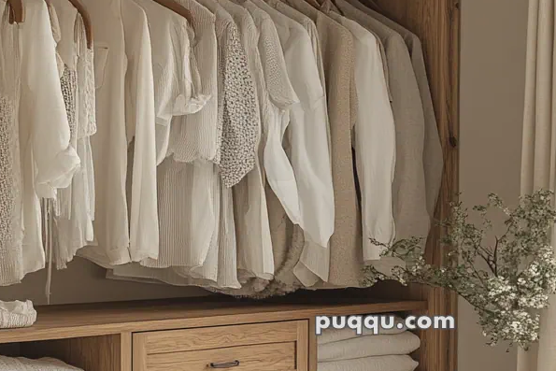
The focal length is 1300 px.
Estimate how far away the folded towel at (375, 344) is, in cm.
405.9
